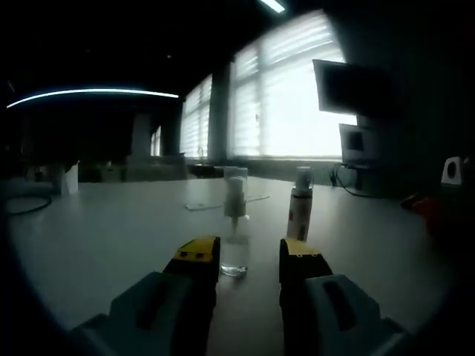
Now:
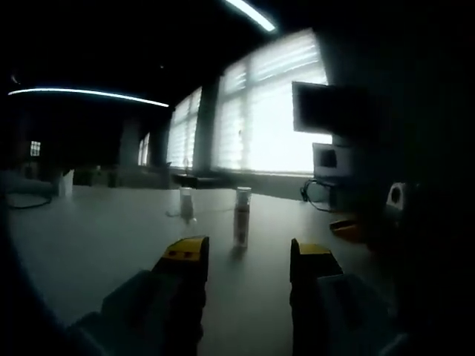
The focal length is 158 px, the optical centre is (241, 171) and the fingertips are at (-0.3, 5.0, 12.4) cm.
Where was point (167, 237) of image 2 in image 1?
[184, 231]
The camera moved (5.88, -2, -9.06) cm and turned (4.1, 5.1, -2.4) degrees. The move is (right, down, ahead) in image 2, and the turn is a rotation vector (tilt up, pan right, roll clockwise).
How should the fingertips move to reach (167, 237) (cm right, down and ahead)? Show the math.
Match in image 1: (184, 231)
Lens distortion: too large to triangulate
Depth by eye ~ 29.6 cm
Right of the camera ~ -16.3 cm
Down from the camera ~ 14.5 cm
Offset = (right, down, depth) - fingertips = (-16.3, 14.5, 29.6) - (-0.3, 5.0, 12.4) = (-16.0, 9.5, 17.2) cm
Between the fingers? no
